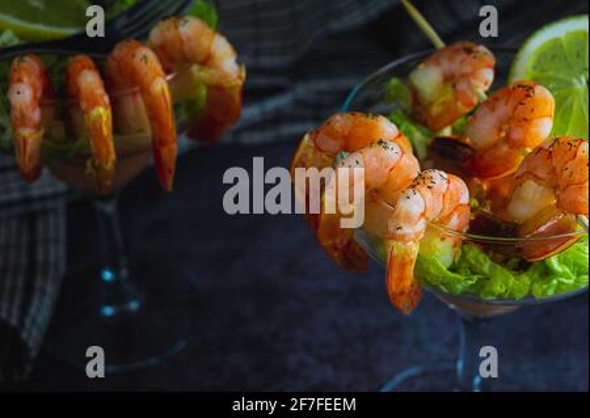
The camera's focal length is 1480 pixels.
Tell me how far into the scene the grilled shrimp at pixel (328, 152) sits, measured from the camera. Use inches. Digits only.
24
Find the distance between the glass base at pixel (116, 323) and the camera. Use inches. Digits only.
31
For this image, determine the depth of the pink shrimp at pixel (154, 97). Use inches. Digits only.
26
